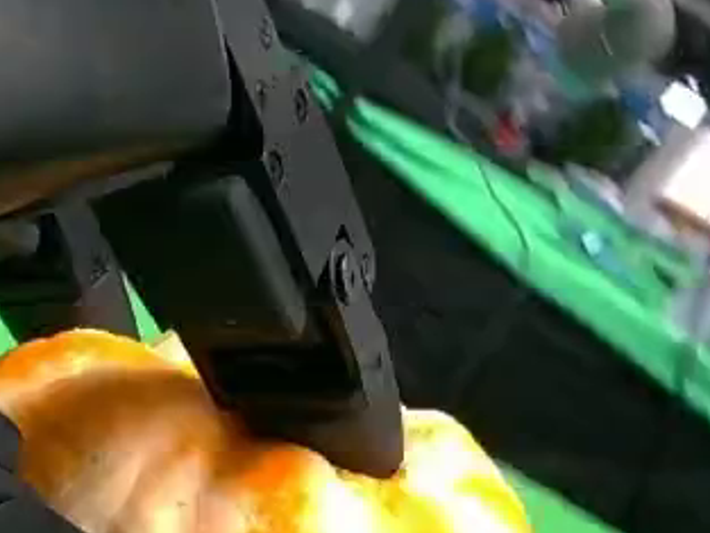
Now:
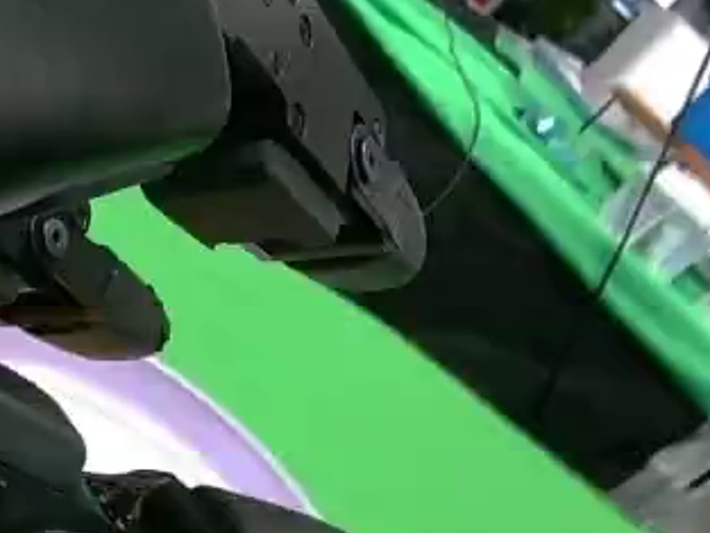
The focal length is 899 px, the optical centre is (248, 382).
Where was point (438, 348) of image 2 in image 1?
[524, 470]
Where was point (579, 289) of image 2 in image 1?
[658, 392]
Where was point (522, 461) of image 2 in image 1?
out of view
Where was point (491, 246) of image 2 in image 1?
[559, 362]
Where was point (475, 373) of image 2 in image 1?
[566, 491]
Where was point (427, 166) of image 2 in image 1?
[478, 295]
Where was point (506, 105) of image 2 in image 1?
[549, 227]
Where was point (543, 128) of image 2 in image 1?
[588, 243]
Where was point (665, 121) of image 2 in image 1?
out of view
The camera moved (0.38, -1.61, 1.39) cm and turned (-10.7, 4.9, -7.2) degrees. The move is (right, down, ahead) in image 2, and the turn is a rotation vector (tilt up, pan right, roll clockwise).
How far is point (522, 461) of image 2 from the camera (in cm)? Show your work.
Same point in image 1: out of view, so can't triangulate
Depth by eye ≈ 53.4 cm
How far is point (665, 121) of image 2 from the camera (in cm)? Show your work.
Same point in image 1: out of view, so can't triangulate
Depth by eye ≈ 100.5 cm
